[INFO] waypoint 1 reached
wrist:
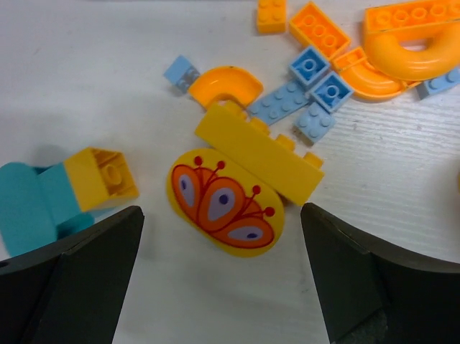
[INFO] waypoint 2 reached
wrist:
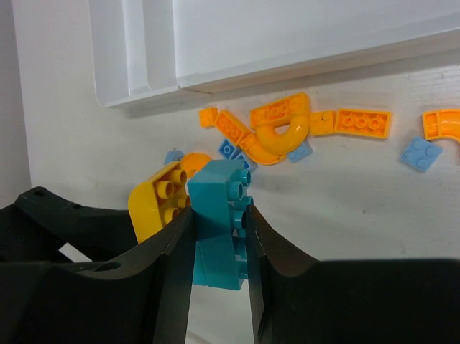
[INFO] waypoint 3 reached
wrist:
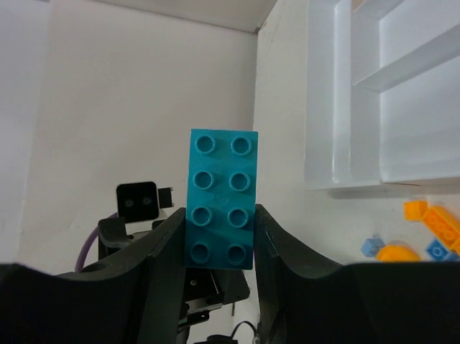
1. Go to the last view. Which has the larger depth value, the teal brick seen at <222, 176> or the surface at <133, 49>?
the surface at <133, 49>
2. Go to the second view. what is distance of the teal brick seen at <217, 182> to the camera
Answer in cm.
roughly 13.2 centimetres
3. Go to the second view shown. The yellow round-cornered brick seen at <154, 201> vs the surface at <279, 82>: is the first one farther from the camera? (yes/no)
no
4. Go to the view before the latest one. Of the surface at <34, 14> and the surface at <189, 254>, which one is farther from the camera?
the surface at <34, 14>
